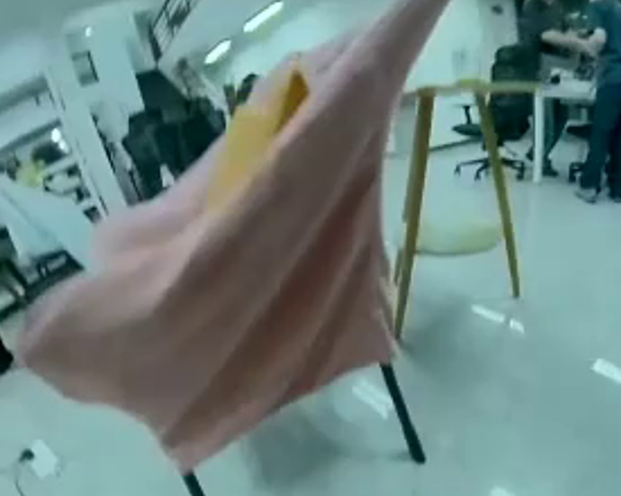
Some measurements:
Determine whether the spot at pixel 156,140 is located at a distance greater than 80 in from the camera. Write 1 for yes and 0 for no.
1
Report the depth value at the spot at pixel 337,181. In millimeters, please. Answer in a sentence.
The spot at pixel 337,181 is at a depth of 399 mm.
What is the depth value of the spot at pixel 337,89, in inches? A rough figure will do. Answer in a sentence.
Measured from the camera, the spot at pixel 337,89 is 15 in away.
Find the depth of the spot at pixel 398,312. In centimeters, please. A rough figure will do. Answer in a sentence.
From the viewpoint of this photo, the spot at pixel 398,312 is 106 cm away.
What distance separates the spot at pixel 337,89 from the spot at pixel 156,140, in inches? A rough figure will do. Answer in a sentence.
The distance separating the spot at pixel 337,89 and the spot at pixel 156,140 is roughly 116 in.
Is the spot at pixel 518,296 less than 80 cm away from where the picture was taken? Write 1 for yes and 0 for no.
0
